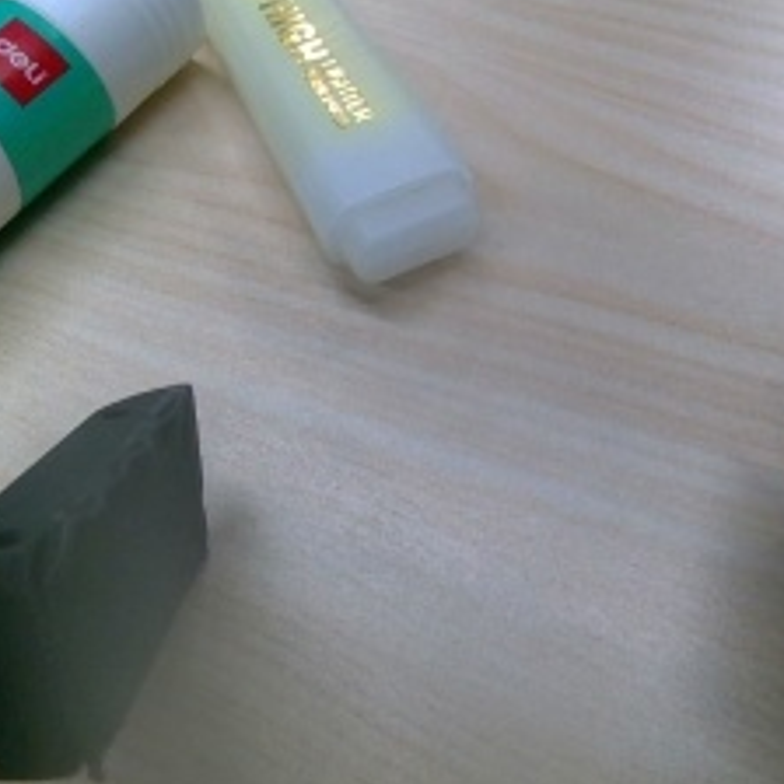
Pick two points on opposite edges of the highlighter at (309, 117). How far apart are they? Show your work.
True size ≈ 2.4 cm
Edge pixels: (264, 142), (390, 74)
Apparent size = √((390 - 264)² + (142 - 74)²) = 143 px
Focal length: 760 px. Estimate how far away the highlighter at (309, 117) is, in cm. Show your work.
Depth = focal length · true size / apparent size = 760 · 2.4 / 143 = 12.8 cm
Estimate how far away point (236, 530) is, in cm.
10.4
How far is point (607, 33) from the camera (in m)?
0.153
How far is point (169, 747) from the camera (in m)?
0.091
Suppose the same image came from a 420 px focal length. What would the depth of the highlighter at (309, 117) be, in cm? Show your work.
Depth = focal length · true size / apparent size = 420 · 2.4 / 143 = 7.0 cm
